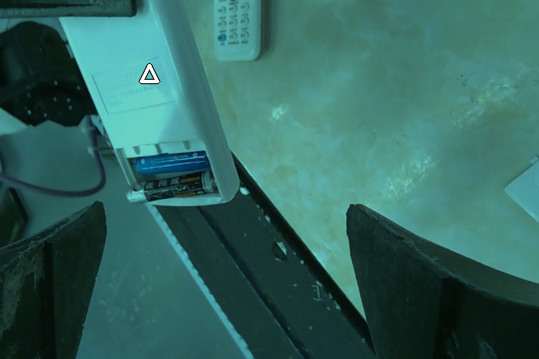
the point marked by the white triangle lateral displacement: Left by 3 cm
